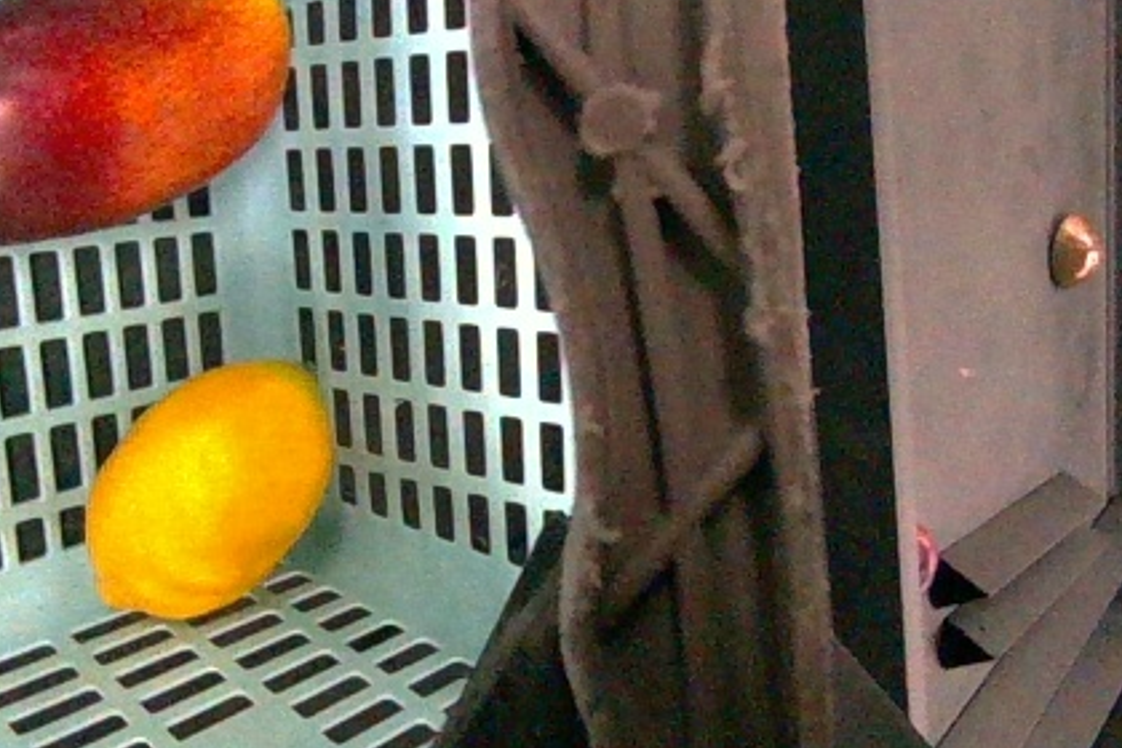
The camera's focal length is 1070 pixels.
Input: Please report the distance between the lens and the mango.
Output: 27.0 cm.
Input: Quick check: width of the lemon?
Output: 6.4 cm.
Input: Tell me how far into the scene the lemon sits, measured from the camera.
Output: 32.0 cm.
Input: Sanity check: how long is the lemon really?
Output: 9.5 cm.
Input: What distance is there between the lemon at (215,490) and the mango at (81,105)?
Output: 11.9 cm.
